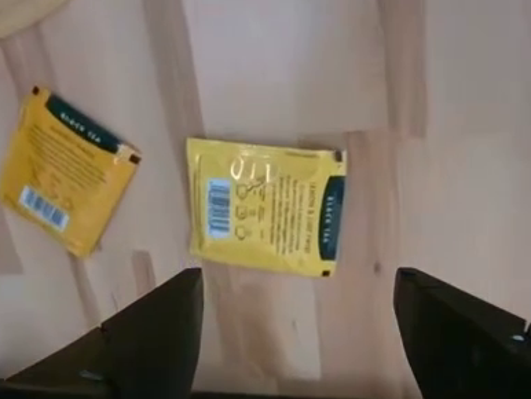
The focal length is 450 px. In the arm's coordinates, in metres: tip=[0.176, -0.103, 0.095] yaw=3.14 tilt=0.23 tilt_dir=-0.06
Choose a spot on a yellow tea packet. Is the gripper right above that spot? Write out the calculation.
Yellow tea packet: at (266, 190)
Going straight down, the gripper lands at: (340, 182)
Gap right in the picture ≈ -0.035 m
Gap up in the picture ≈ -0.006 m
Picture right, in the arm's axes = (cos(yaw), sin(yaw)) = (cos(3.14), sin(3.14)) = (-1.000, 0.002)
Picture up, in the arm's axes = (-sin(yaw), cos(yaw)) = (-0.002, -1.000)
Move = gap right · picture right + gap up · picture up = -0.035 · (-1.000, 0.002) + (-0.006) · (-0.002, -1.000) = (0.035, 0.006) m
Target = tip + move = (0.176, -0.103) + (0.035, 0.006) = (0.211, -0.097) m
Length of the move = √(0.035² + 0.006²) = 0.036 m
Lined up (within 0.02 m)? 0.036 ≥ 0.02, so no
